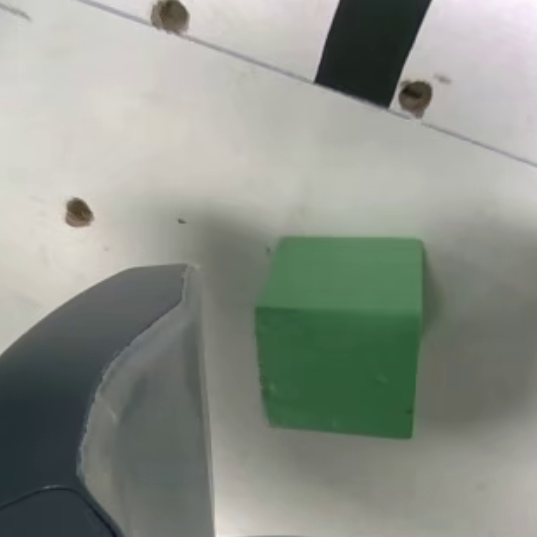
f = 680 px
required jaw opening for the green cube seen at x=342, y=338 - 0.04 m
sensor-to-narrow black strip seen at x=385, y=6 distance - 0.16 m
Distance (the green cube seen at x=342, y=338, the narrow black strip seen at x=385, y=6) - 0.08 m
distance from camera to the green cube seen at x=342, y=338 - 0.16 m
